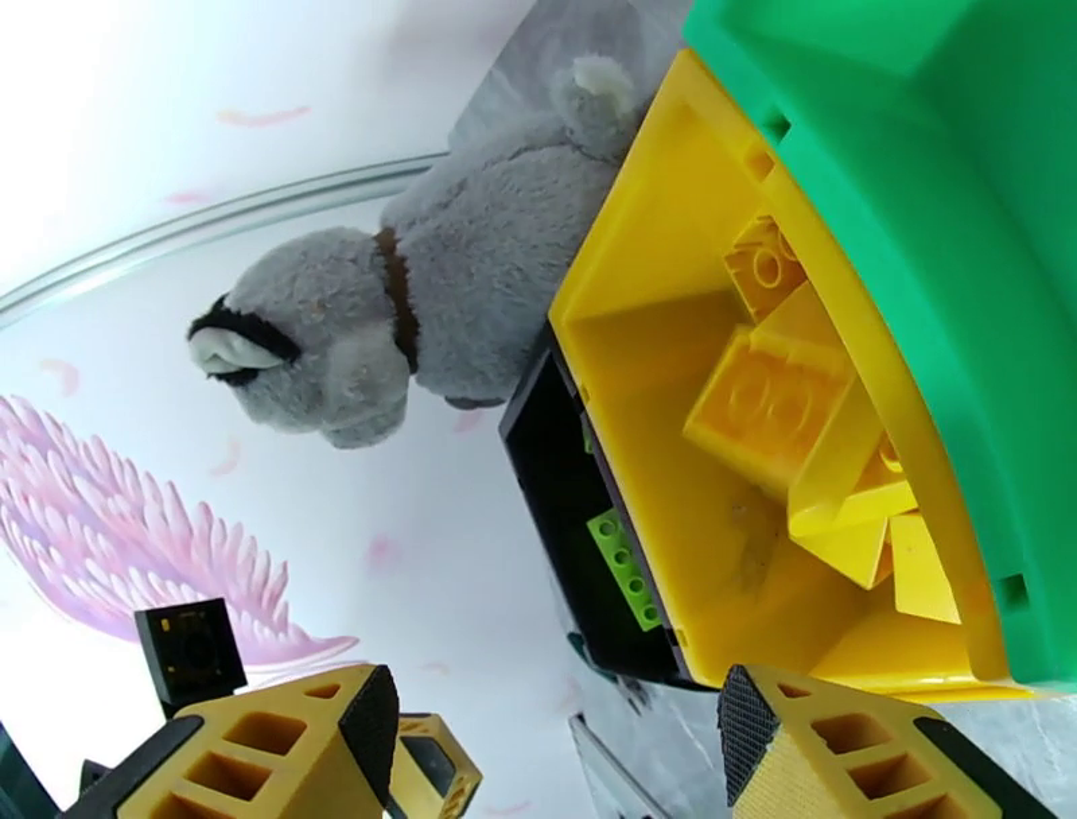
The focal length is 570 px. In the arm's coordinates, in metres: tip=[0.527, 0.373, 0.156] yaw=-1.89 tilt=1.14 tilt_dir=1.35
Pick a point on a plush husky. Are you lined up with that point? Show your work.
Plush husky: at (431, 271)
Spot straight below the gripper: (908, 512)
Offset right in the picture ≈ -0.194 m
Offset up in the picture ≈ 0.014 m
Picture right, in the arm's axes = (cos(yaw), sin(yaw)) = (cos(-1.89), sin(-1.89)) = (-0.314, -0.949)
Picture up, in the arm's axes = (-sin(yaw), cos(yaw)) = (0.949, -0.314)
Move = offset right × picture right + offset up × picture up = -0.194 × (-0.314, -0.949) + 0.014 × (0.949, -0.314) = (0.074, 0.180) m
Goal = tip + move = (0.527, 0.373) + (0.074, 0.180) = (0.601, 0.553) m
Length of the move = √(0.074² + 0.180²) = 0.195 m
Lined up (within 0.02 m)? 0.195 ≥ 0.02, so no
